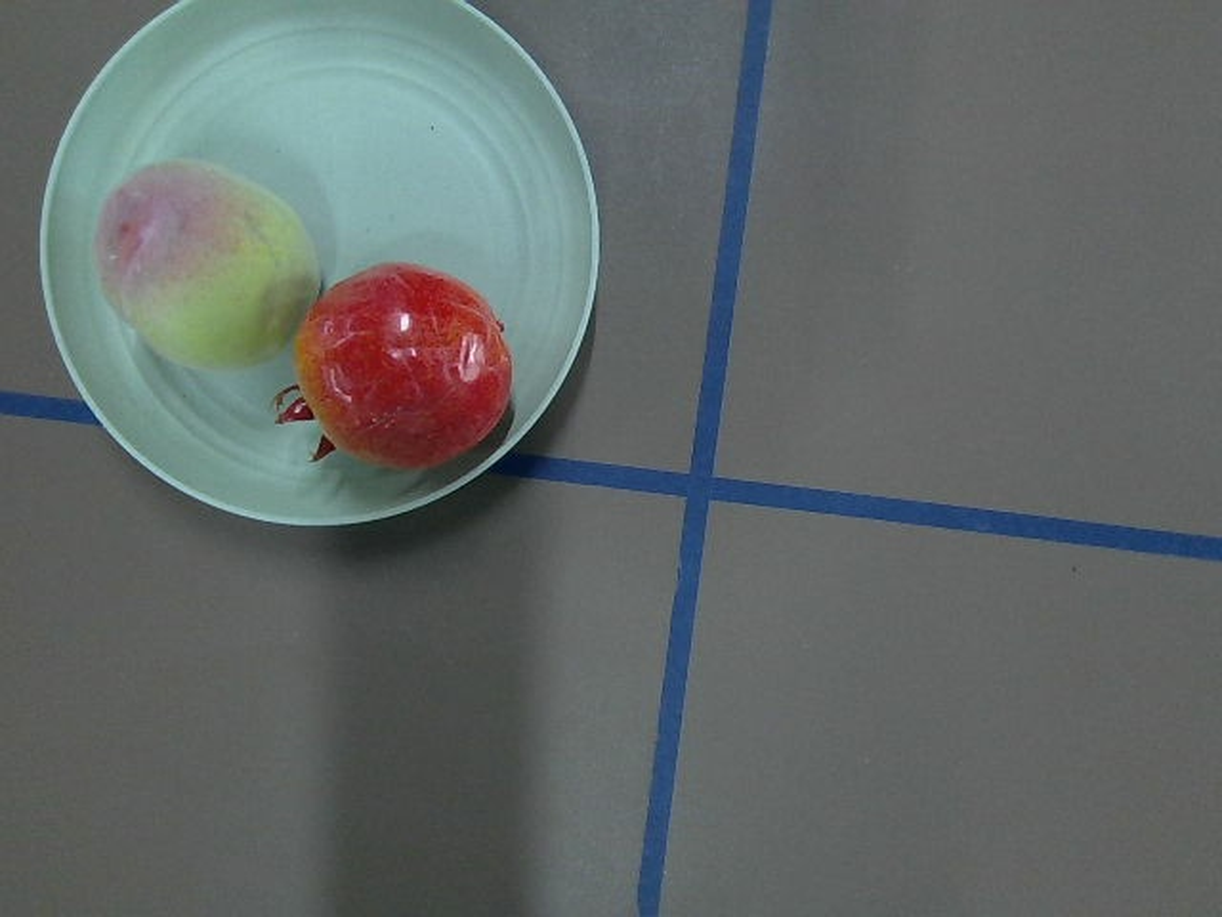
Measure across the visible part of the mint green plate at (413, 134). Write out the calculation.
Actual span ≈ 22.7 cm
Edge pixels: (42, 262), (596, 262)
Span in pixels = 596 - 42 = 554 px
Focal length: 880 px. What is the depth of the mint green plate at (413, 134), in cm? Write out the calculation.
Depth = focal length × actual span / span in pixels = 880 × 22.7 / 554 = 36.1 cm
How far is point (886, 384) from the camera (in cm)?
38.1
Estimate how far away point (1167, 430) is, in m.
0.379
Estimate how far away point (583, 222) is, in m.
0.365
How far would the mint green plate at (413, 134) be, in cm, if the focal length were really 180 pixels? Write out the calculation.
Depth = focal length × actual span / span in pixels = 180 × 22.7 / 554 = 7.4 cm
